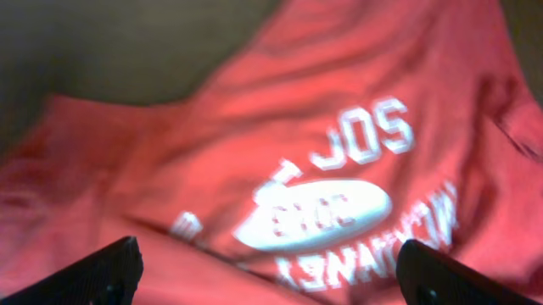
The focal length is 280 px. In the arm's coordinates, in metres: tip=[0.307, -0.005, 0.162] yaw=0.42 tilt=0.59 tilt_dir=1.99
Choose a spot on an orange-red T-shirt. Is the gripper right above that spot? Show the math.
Orange-red T-shirt: at (351, 144)
Going straight down, the gripper lands at: (269, 216)
Error right in the image ≈ 0.081 m
Error up in the image ≈ 0.072 m
Image right, in the arm's axes = (cos(yaw), sin(yaw)) = (cos(0.42), sin(0.42)) = (0.913, 0.408)
Image up, in the arm's axes = (-sin(yaw), cos(yaw)) = (-0.408, 0.913)
Move = error right × image right + error up × image up = 0.081 × (0.913, 0.408) + 0.072 × (-0.408, 0.913) = (0.045, 0.099) m
Goal = tip + move = (0.307, -0.005) + (0.045, 0.099) = (0.352, 0.094) m
Length of the move = √(0.045² + 0.099²) = 0.109 m
Lined up (within 0.02 m)? 0.109 ≥ 0.02, so no
